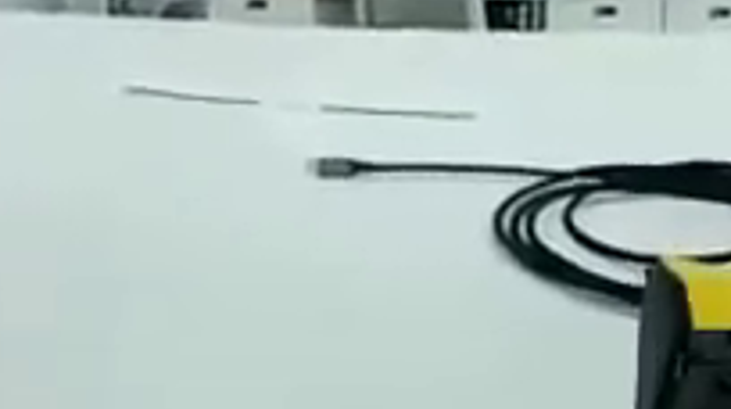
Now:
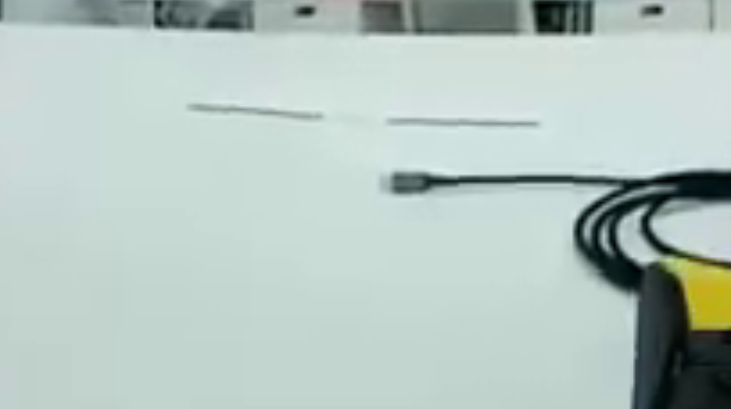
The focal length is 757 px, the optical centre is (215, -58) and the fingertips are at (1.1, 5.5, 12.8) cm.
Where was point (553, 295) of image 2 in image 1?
[489, 284]
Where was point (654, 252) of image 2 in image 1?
[576, 244]
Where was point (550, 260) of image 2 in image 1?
[468, 245]
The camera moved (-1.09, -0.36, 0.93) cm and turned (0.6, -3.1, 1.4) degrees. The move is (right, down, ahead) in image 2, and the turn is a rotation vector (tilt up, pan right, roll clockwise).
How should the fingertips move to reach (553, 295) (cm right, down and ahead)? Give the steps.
Same point in image 1: (489, 284)
Lens distortion: too large to triangulate
Depth ~ 24.5 cm
Right of the camera ~ 12.9 cm
Down from the camera ~ 13.5 cm
From the fingertips = (right, down, depth) - fingertips = (12.9, 13.5, 24.5) - (1.1, 5.5, 12.8) = (11.8, 8.0, 11.7) cm
Would closing now pinch that exact spot? no
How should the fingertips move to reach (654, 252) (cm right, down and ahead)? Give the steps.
Same point in image 1: (576, 244)
Lens distortion: too large to triangulate
Depth ~ 26.4 cm
Right of the camera ~ 18.8 cm
Down from the camera ~ 13.3 cm
From the fingertips = (right, down, depth) - fingertips = (18.8, 13.3, 26.4) - (1.1, 5.5, 12.8) = (17.7, 7.8, 13.6) cm
Would closing now pinch that exact spot? no
